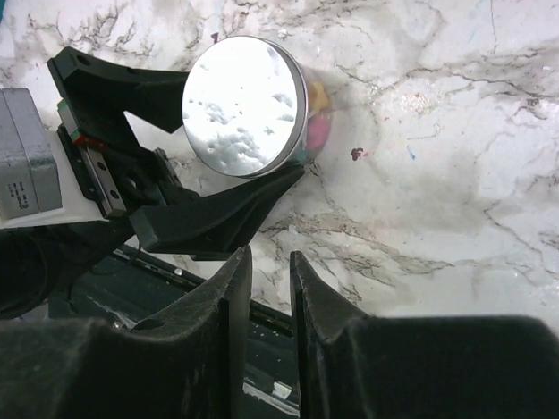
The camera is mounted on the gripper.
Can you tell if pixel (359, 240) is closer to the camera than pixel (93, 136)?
No.

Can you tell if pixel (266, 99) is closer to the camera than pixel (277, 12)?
Yes.

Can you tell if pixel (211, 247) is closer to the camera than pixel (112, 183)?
No.

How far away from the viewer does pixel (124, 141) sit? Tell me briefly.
Pixel (124, 141) sits about 8.8 inches away.

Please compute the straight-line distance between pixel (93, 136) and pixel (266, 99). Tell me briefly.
~3.9 inches

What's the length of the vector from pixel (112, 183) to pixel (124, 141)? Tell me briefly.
About 1.6 inches apart.

